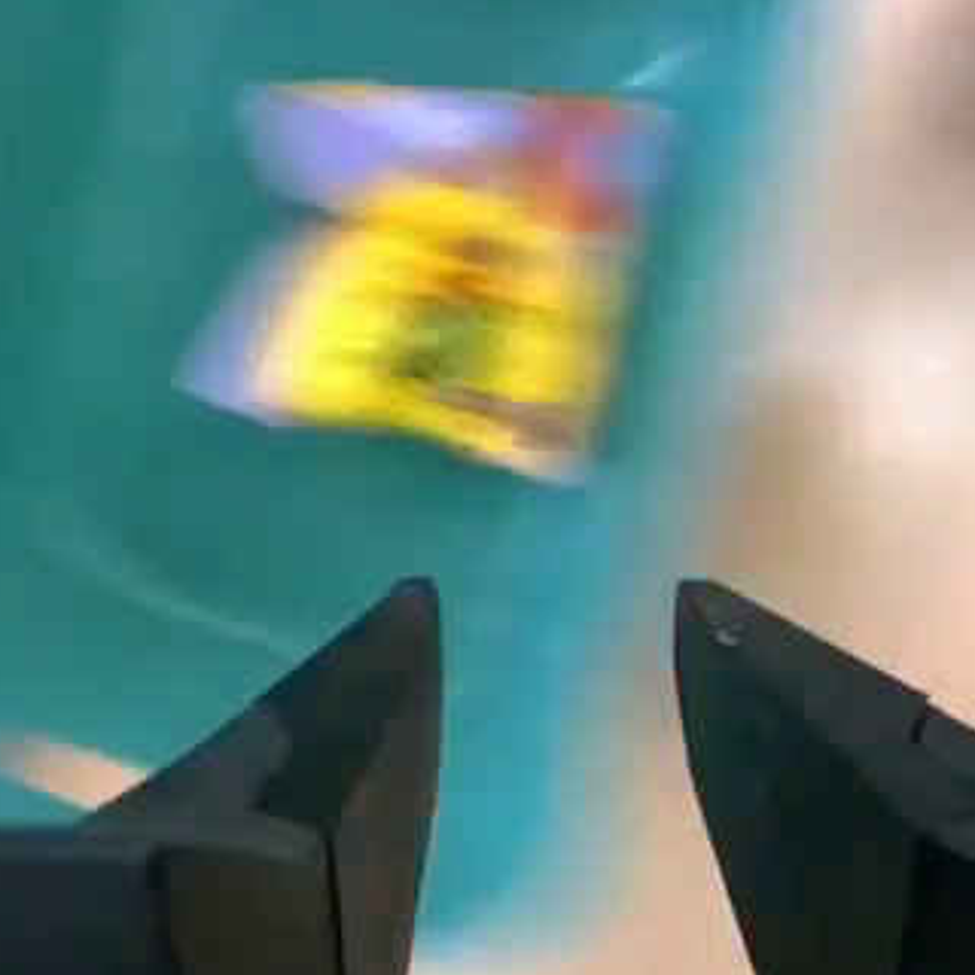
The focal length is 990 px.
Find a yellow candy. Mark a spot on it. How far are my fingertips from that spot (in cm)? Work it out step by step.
Where the fingertips would meet: pixel (563, 621), depth ≈ 11.0 cm
Yellow candy: pixel (437, 278), depth ≈ 18.9 cm
Forward = object depth - fingertip depth = 18.9 - 11.0 = 7.9 cm
Right of the fingertips ≈ -1.7 cm
Down from the fingertips ≈ -5.2 cm
Distance = √(forward² + right² + down²) = √(7.9² + (-1.7)² + (-5.2)²) = 9.6 cm
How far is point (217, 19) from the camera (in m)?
0.21
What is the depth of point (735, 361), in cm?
20.9
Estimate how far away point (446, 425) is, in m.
0.20
